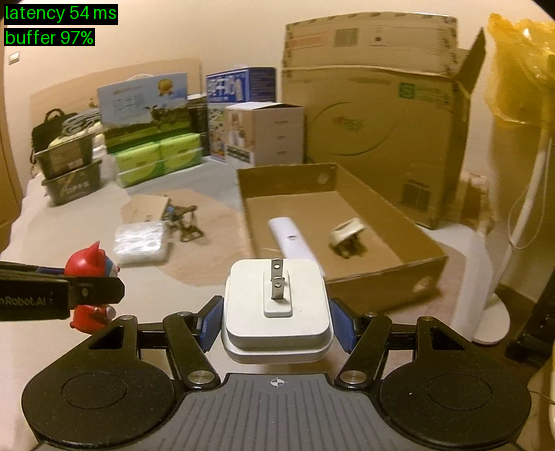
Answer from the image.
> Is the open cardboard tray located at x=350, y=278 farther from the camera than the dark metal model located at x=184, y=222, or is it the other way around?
My answer is the dark metal model.
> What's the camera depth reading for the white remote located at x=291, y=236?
14.6 in, roughly.
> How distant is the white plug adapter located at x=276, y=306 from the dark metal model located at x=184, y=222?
They're about 13.3 in apart.
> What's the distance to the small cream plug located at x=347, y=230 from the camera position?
About 13.5 in from the camera.
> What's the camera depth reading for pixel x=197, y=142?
Roughly 27.8 in.
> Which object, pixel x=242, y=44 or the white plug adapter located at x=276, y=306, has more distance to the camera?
It would be pixel x=242, y=44.
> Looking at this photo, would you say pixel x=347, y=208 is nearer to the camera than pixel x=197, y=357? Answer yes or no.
no
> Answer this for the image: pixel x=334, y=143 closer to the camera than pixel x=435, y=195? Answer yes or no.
no
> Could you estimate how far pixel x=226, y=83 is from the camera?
23.4 in.
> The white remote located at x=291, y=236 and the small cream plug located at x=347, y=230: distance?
3.1 in or so.
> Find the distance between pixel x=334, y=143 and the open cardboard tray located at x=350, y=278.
Roughly 14.4 in in a straight line.
